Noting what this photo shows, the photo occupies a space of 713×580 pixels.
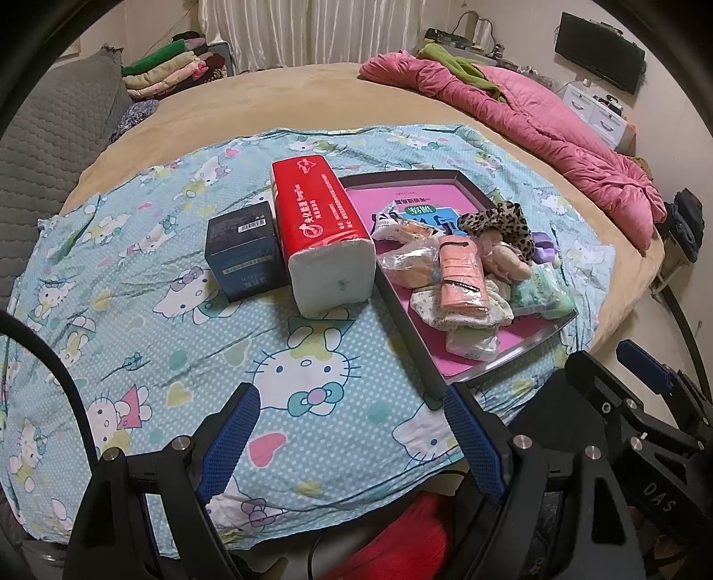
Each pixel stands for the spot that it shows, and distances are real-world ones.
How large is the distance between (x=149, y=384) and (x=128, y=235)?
0.288 meters

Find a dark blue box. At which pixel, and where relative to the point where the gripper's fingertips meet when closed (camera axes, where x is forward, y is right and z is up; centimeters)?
(245,254), offset (12.1, -10.7, 9.1)

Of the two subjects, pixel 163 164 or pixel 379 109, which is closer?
pixel 163 164

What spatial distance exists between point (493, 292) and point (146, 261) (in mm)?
438

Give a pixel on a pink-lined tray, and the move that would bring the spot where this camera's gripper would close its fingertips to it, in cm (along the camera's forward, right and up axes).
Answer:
[419, 357], offset (11.3, 6.0, -0.7)

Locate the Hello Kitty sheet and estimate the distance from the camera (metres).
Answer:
(147, 321), 0.256 metres

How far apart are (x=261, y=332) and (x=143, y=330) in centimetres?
15.2

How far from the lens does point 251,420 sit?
0.339 ft

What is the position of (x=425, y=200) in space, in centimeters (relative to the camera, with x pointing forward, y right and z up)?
(38.4, 10.9, 17.0)

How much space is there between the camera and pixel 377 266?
10.70 inches

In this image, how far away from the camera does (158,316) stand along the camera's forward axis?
262 mm

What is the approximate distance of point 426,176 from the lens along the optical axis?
395 millimetres

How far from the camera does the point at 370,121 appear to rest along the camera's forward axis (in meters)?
0.575

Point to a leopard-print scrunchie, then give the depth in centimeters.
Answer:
(504,225), 23.7 centimeters

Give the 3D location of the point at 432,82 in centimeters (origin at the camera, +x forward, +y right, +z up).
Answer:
(71.8, 29.3, 85.4)

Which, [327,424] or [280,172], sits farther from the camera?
[280,172]

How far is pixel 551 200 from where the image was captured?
1.424 feet

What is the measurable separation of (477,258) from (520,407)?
17.5 cm

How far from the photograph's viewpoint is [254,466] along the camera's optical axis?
0.631 feet

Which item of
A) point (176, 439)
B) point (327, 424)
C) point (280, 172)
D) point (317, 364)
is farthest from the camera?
point (280, 172)

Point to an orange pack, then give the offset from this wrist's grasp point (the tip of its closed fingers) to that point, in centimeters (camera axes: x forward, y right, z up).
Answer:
[459, 277], offset (10.2, 9.5, 6.6)

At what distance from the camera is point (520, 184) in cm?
42.4

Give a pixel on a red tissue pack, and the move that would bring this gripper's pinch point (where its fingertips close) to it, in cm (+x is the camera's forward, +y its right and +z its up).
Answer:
(321, 237), offset (8.5, -2.6, 9.6)
